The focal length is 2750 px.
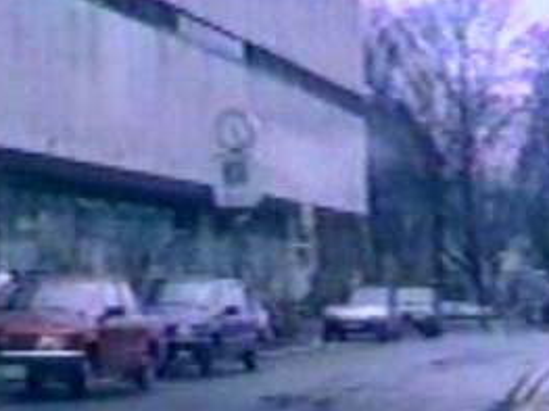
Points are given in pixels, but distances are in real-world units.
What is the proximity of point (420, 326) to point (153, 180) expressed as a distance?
15903 millimetres

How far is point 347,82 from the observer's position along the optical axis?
6946cm

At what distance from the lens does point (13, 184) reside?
44.2 metres

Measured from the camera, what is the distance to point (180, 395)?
30977 millimetres

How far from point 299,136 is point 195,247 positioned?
10.4m

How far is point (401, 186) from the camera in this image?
79675mm

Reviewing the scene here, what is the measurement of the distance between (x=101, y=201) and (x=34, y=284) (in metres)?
16.5

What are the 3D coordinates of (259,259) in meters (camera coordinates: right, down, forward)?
(-0.31, 1.15, 58.13)

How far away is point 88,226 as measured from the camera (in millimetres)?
48011

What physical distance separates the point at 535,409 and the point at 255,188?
84.8ft

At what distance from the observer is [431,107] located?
260 feet

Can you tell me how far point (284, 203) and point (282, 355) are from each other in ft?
34.2

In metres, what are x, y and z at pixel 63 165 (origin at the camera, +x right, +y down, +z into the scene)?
(-3.45, -0.65, 44.99)

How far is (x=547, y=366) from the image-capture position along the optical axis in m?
38.2

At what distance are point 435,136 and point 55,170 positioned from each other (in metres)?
35.5

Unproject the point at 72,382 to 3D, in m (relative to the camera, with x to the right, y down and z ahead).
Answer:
(-2.24, 1.96, 30.38)

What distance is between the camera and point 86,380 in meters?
30.6

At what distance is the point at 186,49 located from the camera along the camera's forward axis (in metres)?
52.7
